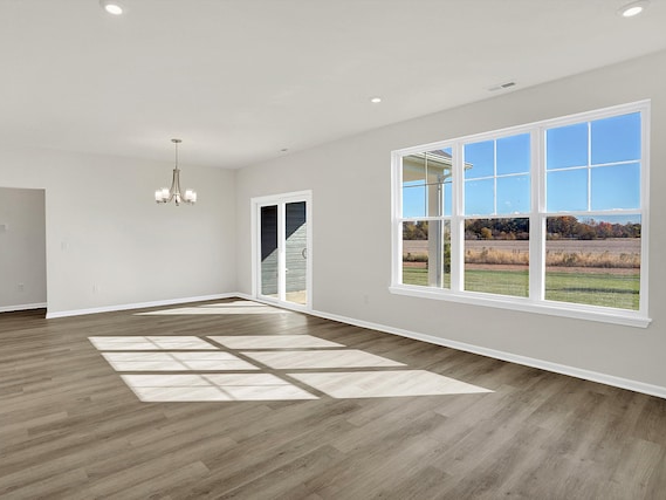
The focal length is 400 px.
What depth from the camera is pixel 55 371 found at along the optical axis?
382 centimetres

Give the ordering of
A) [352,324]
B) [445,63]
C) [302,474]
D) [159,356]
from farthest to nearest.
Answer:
[352,324]
[159,356]
[445,63]
[302,474]

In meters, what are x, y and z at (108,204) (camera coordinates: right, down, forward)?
(-3.93, -0.80, 6.85)

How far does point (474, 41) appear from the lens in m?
3.00

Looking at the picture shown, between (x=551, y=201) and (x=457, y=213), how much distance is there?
3.27 feet

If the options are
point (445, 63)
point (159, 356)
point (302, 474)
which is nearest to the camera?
point (302, 474)

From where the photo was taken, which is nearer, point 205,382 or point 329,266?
point 205,382

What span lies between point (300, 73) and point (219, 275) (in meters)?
5.63

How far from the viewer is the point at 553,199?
12.9 feet

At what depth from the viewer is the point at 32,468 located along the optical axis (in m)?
2.23

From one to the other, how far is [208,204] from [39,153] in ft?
9.49

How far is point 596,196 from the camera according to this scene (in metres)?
3.67

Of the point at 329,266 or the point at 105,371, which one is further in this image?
the point at 329,266

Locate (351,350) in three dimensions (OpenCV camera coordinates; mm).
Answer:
(209, 1144, 4522)

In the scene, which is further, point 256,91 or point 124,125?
point 124,125

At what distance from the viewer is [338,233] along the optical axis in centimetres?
600

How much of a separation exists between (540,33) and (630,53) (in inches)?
37.1

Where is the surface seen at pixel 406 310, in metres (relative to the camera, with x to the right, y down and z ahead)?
(0.94, 0.78, 5.11)

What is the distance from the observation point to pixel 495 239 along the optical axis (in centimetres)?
438

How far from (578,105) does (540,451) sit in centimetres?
296

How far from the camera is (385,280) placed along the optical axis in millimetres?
5344

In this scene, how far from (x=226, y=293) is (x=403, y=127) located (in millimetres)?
5202

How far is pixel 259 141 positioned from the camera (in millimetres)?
5911
